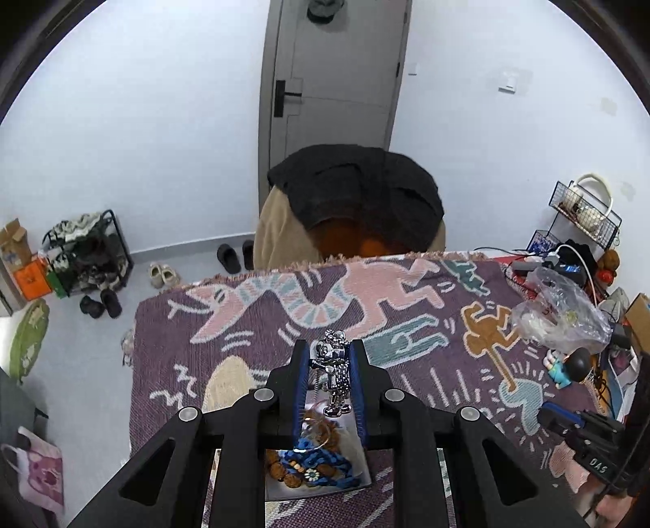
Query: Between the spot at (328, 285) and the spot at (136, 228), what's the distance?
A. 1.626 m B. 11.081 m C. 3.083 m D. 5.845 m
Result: A.
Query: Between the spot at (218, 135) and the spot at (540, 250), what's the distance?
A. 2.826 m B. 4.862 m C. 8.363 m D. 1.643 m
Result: D.
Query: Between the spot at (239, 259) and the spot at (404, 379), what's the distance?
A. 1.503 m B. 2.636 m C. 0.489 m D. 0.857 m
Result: A.
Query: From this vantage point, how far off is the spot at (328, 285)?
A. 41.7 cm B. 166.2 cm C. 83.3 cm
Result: A.
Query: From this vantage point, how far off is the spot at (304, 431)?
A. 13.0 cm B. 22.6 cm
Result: B.
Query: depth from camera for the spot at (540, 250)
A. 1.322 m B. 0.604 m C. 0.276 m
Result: B.
